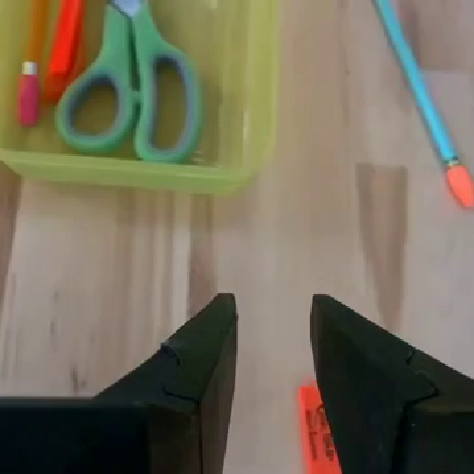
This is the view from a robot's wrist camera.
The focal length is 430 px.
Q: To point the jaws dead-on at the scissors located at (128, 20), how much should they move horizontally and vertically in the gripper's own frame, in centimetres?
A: To line the gripper up with the scissors located at (128, 20) in its own frame, it should move 7.8 cm left and 9.2 cm up.
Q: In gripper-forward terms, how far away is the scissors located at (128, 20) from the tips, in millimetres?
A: The approach depth from the fingertips to the scissors located at (128, 20) is about 184 mm.
